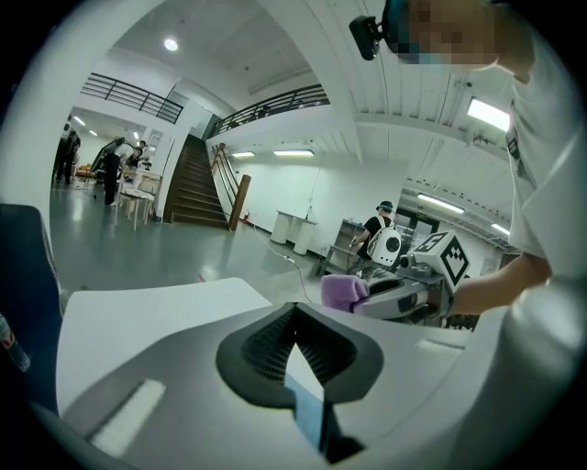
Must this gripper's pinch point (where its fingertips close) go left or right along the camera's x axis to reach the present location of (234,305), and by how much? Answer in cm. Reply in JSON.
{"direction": "left", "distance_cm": 20.6}

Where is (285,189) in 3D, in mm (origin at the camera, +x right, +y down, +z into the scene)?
(-226, -1268, 3882)

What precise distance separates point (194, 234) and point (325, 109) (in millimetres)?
3145

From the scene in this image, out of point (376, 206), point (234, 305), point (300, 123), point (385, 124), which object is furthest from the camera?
point (376, 206)

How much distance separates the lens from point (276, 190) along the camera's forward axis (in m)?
4.047

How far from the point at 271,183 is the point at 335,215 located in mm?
2255

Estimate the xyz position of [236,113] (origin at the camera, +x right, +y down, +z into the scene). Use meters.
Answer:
(-2.121, -4.453, 3.965)

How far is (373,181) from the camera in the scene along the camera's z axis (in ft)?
8.938

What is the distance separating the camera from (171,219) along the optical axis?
1911 millimetres

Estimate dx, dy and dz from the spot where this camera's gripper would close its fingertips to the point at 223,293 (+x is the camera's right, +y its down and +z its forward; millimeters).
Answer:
(-262, 163, 340)

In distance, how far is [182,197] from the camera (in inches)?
94.35

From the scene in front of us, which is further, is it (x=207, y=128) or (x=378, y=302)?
(x=207, y=128)

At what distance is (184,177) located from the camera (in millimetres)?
2846

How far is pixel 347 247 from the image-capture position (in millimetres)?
2845

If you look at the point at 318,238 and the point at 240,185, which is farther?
the point at 318,238

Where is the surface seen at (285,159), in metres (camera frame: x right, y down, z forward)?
(-0.241, -2.286, 3.964)

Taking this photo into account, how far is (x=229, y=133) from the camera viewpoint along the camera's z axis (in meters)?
3.692

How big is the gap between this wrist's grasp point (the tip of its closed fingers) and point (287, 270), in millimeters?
1865

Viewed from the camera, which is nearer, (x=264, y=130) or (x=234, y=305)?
(x=234, y=305)

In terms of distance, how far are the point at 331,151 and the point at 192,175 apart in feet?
12.260

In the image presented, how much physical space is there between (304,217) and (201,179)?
3.025 meters

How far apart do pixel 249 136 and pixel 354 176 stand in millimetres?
2981

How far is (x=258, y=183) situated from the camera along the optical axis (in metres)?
4.441

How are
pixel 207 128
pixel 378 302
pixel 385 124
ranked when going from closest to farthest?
pixel 378 302
pixel 385 124
pixel 207 128

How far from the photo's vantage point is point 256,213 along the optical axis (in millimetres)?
4419

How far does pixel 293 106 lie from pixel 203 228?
11.179ft

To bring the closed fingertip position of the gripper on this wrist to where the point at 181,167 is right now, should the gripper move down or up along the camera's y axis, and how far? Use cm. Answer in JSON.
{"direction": "up", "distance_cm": 113.7}
